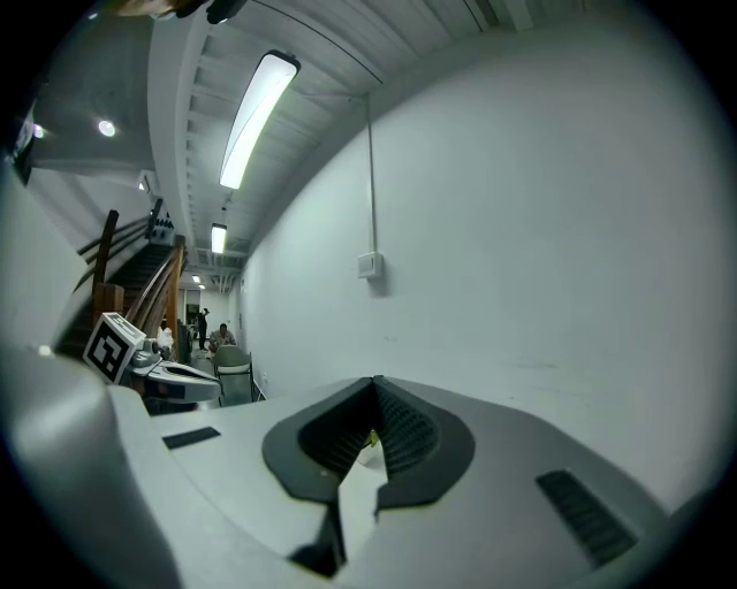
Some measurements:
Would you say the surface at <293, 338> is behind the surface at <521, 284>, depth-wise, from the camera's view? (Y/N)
Y
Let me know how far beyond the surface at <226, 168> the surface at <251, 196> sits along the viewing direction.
0.818 m
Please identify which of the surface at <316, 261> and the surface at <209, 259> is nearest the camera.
The surface at <316, 261>
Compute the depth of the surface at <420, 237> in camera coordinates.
0.523 m
